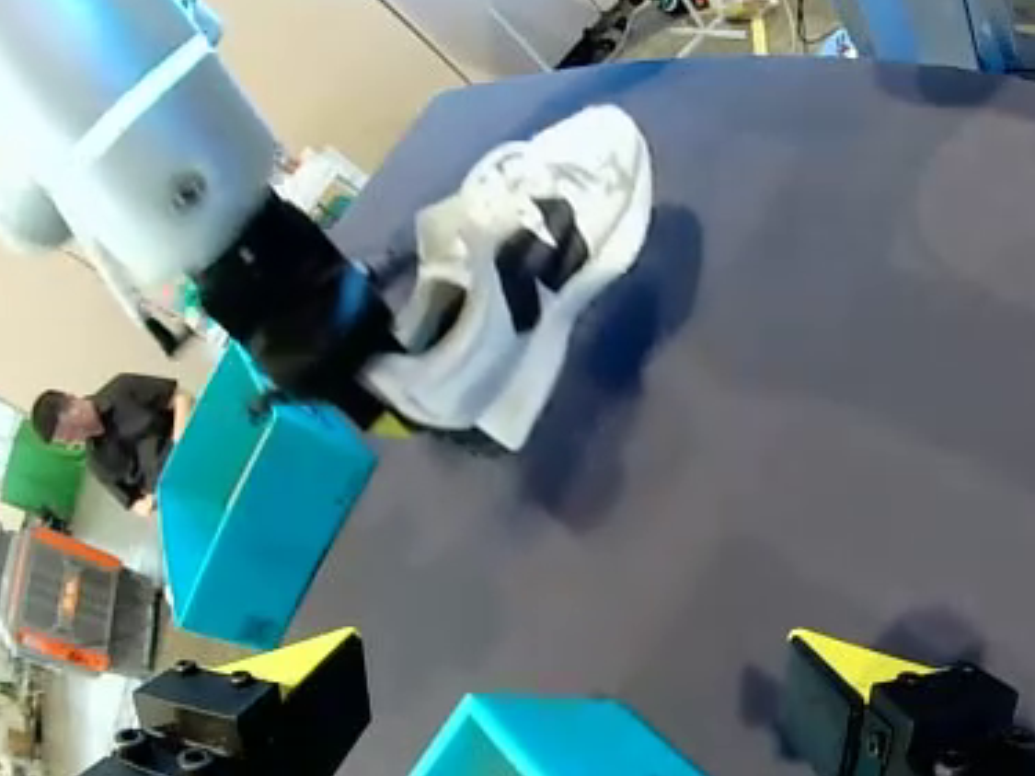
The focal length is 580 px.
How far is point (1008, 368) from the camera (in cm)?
30.4
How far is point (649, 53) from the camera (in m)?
2.183
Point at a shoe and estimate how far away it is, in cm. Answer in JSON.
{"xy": [542, 225], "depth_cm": 37.1}
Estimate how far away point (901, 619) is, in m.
0.292
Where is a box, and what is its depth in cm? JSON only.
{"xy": [260, 490], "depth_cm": 56.4}
